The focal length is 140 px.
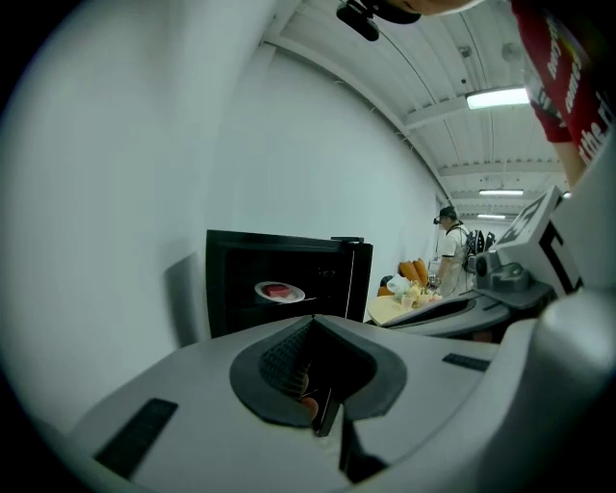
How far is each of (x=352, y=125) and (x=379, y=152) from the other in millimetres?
480

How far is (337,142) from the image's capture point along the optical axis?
112.4cm

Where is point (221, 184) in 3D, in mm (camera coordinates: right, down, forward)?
(-503, -356, 717)

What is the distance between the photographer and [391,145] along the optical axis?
5.240 ft

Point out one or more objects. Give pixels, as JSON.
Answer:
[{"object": "person", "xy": [450, 246]}]

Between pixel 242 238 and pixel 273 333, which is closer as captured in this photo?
pixel 273 333

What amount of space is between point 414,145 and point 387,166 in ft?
3.629

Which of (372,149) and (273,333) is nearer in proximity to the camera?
(273,333)

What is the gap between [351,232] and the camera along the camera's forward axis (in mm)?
1304

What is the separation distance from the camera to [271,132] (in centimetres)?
82.6

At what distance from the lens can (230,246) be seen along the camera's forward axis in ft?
0.862

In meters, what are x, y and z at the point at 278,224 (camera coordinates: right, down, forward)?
(-0.206, -0.143, 0.935)

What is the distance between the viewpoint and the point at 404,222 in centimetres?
188.8

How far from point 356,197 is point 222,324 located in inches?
53.71

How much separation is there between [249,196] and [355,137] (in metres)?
1.239

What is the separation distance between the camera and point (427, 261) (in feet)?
8.835

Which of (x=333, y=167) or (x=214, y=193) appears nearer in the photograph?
(x=214, y=193)

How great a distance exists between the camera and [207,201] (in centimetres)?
68.5
